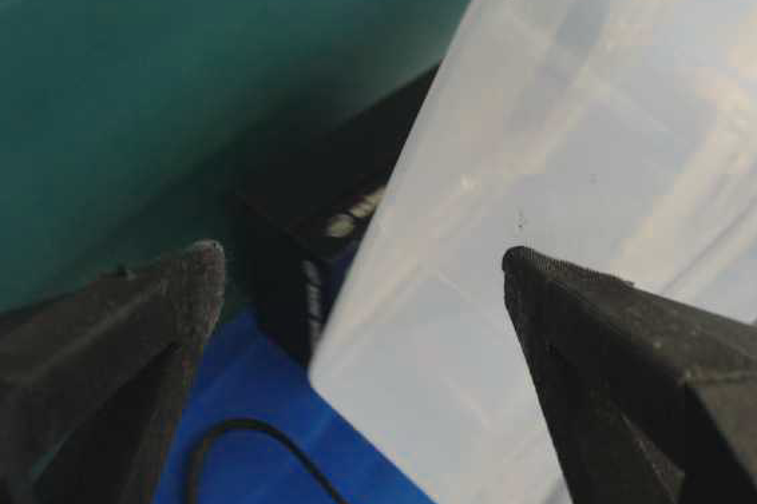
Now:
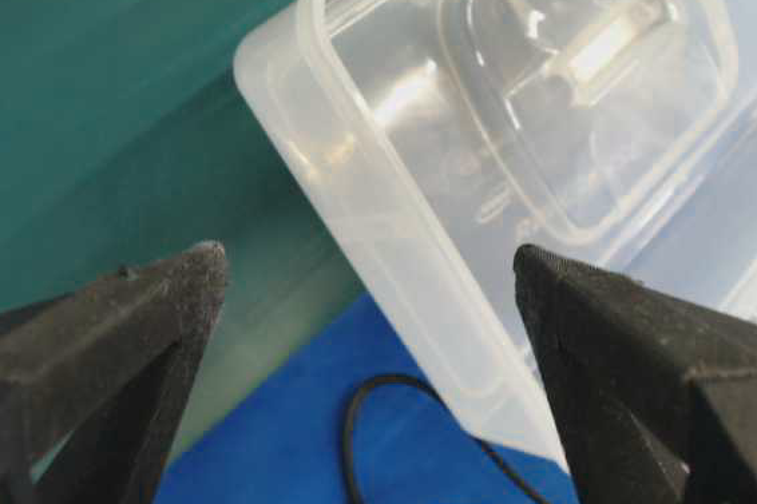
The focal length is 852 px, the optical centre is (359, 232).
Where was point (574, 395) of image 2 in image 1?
on the gripper
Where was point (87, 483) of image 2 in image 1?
on the gripper
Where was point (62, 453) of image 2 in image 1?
on the gripper
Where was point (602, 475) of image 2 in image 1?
on the gripper
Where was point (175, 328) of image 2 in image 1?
on the gripper
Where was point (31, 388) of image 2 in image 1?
on the gripper
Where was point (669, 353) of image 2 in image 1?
on the gripper
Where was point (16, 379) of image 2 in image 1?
on the gripper
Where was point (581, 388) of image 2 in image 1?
on the gripper
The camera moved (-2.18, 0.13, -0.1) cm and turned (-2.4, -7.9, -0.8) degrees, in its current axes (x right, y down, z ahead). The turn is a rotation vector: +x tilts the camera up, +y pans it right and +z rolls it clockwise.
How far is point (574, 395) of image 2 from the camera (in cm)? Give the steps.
In image 1: it moves with the camera, so can't triangulate
Depth by eye ≈ 13.6 cm
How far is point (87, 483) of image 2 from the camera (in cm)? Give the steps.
In image 1: it moves with the camera, so can't triangulate
Depth by eye ≈ 12.6 cm
